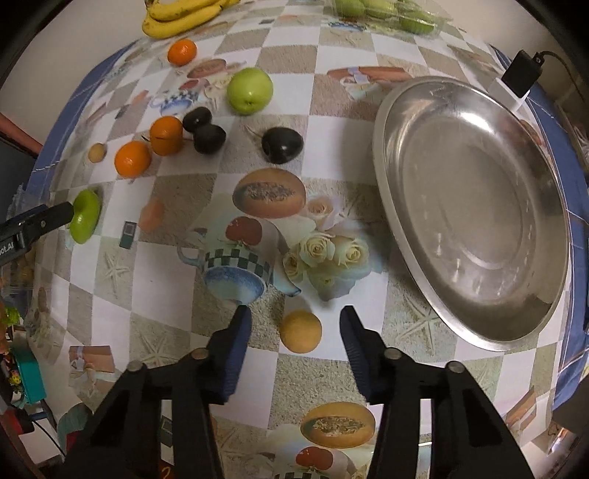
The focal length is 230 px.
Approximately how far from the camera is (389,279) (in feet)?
0.462

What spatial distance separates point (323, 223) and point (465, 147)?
0.158 meters

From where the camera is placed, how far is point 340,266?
0.145 metres

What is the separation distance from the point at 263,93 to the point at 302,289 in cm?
15.1

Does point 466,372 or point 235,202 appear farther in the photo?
point 235,202

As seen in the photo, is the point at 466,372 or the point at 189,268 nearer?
the point at 466,372

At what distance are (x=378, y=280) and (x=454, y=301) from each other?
0.061m

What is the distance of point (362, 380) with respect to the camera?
0.074 m

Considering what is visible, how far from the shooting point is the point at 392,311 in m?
0.137

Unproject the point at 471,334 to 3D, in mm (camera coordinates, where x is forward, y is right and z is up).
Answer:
(98, 107, -48)

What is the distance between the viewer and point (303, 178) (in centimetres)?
15.6

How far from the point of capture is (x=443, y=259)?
138 millimetres

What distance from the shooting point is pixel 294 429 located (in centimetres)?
12.5

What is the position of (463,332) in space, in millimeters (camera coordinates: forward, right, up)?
(99, 100, -46)

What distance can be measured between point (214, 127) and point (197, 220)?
0.077 metres

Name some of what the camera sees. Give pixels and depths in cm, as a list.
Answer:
- checkered oilcloth table (331,155): 15.7 cm
- small round yellow-tan fruit (300,330): 12.3 cm
- round steel tray (475,206): 14.0 cm

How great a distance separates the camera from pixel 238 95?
0.462ft

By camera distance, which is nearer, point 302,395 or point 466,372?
point 466,372
